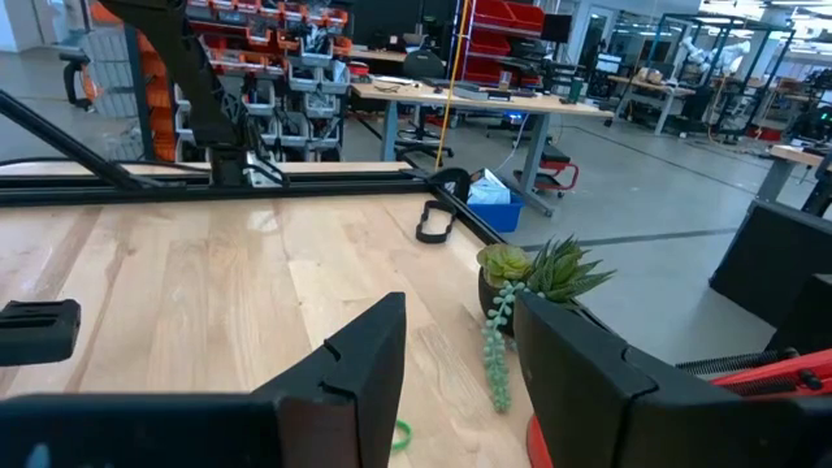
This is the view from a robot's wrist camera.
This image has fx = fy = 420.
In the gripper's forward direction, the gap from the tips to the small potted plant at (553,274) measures 29.0 centimeters.
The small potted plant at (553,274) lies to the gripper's right.
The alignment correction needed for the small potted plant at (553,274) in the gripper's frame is 12.5 centimeters to the right and 13.0 centimeters down.
